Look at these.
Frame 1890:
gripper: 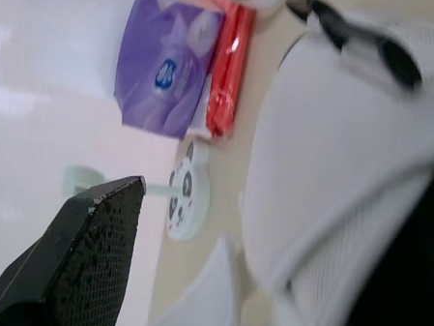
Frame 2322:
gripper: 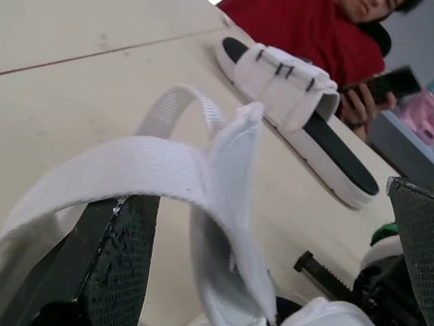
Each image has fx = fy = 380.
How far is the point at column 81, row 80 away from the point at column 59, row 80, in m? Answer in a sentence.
The 3D distance between the point at column 81, row 80 and the point at column 59, row 80 comes to 0.018 m.
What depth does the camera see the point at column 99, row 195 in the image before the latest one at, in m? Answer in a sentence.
The point at column 99, row 195 in the image before the latest one has a depth from the camera of 0.078 m.
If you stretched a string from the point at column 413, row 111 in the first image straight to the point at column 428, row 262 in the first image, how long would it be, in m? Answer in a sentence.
The real-world distance between the point at column 413, row 111 in the first image and the point at column 428, row 262 in the first image is approximately 0.031 m.
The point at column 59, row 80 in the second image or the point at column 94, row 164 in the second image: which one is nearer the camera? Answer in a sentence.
Out of the point at column 59, row 80 in the second image and the point at column 94, row 164 in the second image, closest to the camera is the point at column 94, row 164 in the second image.
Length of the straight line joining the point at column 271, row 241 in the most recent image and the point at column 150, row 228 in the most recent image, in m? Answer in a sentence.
The Euclidean distance from the point at column 271, row 241 in the most recent image to the point at column 150, row 228 in the most recent image measures 0.201 m.
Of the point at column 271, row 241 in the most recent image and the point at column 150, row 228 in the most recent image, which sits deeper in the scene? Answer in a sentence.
Checking the point at column 271, row 241 in the most recent image against the point at column 150, row 228 in the most recent image, the farther from the camera turns out to be the point at column 271, row 241 in the most recent image.
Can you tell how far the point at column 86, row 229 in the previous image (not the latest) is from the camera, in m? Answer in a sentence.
By my estimate, the point at column 86, row 229 in the previous image (not the latest) is 0.068 m from the camera.
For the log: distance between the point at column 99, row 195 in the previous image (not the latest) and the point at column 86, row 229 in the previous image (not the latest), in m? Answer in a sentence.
Going straight from the point at column 99, row 195 in the previous image (not the latest) to the point at column 86, row 229 in the previous image (not the latest) covers 0.011 m.
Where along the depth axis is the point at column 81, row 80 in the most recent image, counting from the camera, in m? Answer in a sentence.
The depth of the point at column 81, row 80 in the most recent image is 0.269 m.
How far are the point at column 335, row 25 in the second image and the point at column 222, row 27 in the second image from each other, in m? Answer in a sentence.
The straight-line distance between the point at column 335, row 25 in the second image and the point at column 222, row 27 in the second image is 0.512 m.
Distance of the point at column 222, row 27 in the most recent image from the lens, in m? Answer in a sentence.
The camera sees the point at column 222, row 27 in the most recent image at a depth of 0.572 m.
